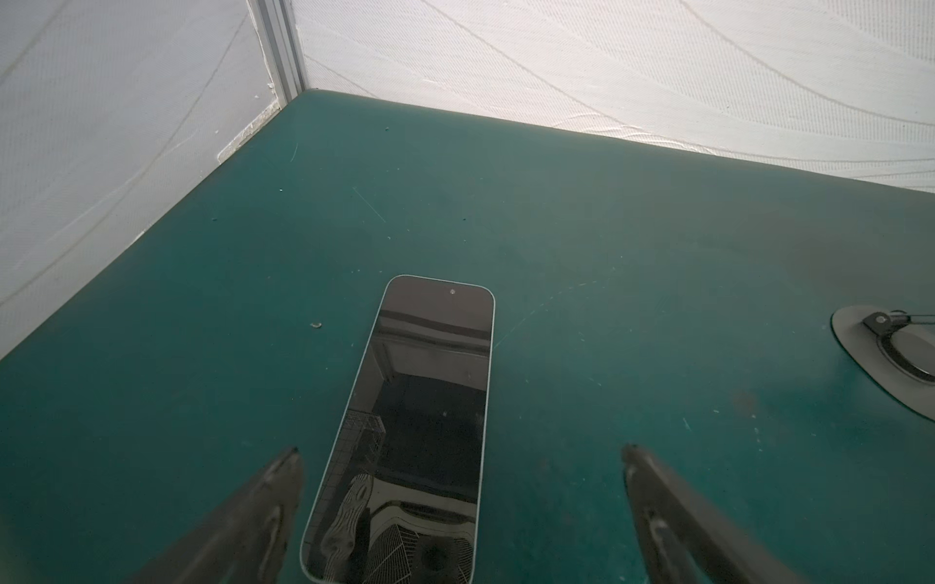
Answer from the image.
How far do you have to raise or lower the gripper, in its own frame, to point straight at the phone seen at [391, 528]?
6.4 cm down
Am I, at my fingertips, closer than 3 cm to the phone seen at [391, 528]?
no
